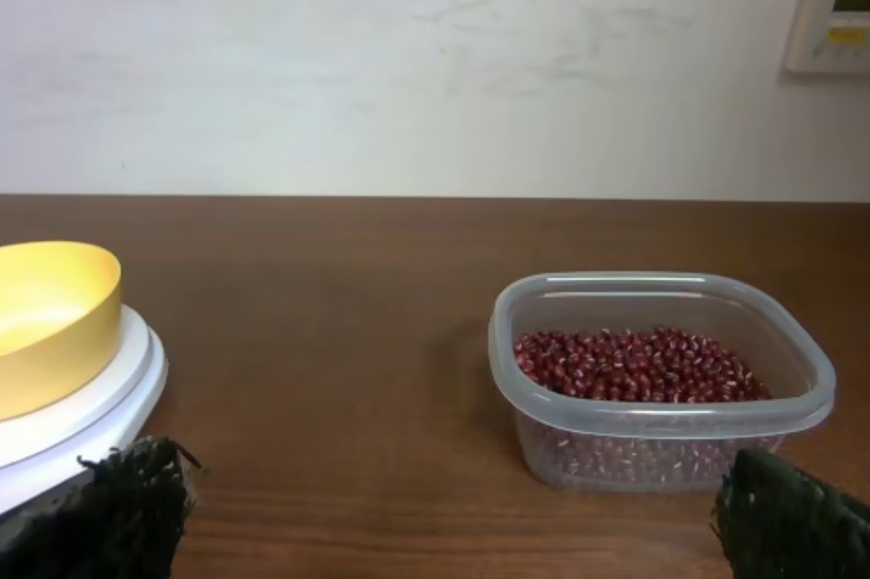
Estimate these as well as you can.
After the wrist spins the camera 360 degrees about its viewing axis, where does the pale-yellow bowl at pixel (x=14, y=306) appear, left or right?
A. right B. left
B

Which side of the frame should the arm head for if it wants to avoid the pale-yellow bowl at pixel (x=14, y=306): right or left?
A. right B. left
A

